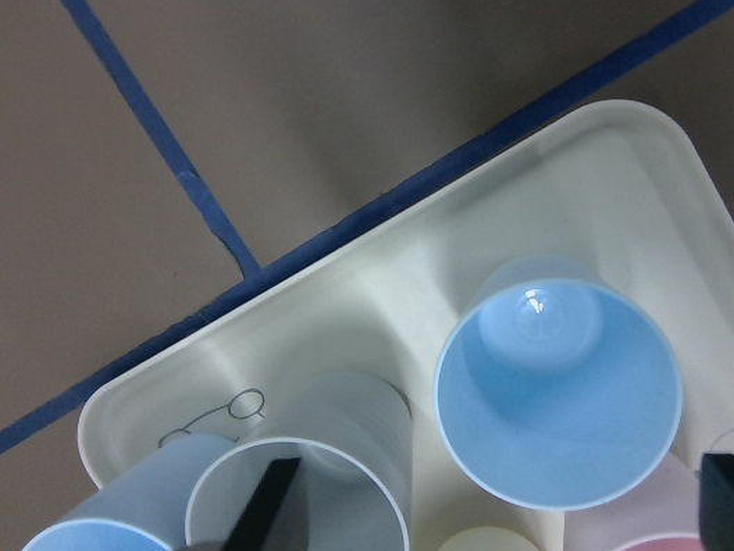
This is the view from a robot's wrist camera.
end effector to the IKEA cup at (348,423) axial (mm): 65
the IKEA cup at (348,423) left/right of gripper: left
